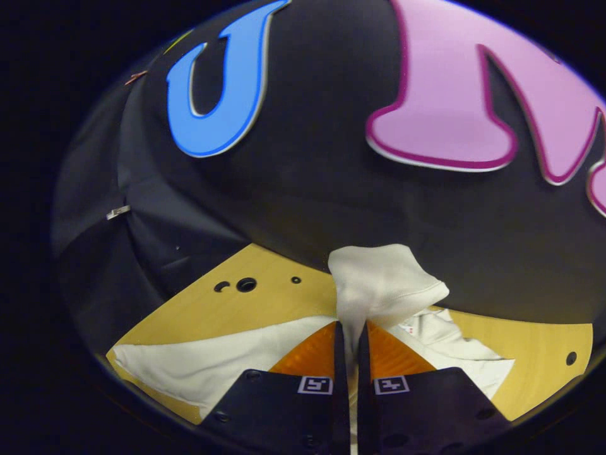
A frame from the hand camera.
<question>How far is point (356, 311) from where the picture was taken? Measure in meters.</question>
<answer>Approx. 0.138 meters.</answer>
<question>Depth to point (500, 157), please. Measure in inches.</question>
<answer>Approx. 3.7 inches.</answer>
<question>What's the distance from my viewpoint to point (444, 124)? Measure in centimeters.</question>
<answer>Approx. 11.2 centimeters.</answer>
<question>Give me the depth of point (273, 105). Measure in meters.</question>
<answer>Approx. 0.188 meters.</answer>
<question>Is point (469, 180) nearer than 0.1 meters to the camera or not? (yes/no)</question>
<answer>No.</answer>
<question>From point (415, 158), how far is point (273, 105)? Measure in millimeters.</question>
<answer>Approx. 165 millimeters.</answer>
